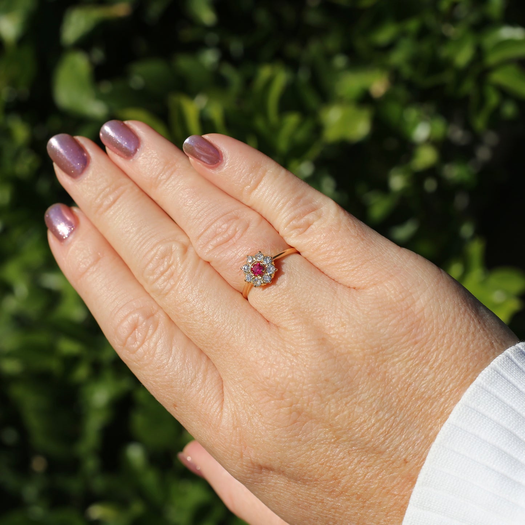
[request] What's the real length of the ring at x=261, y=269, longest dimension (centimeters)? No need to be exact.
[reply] At full length, the ring at x=261, y=269 measures close to 2 cm.
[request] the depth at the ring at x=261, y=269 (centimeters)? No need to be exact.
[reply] Measured from the camera, the ring at x=261, y=269 is 22 cm away.
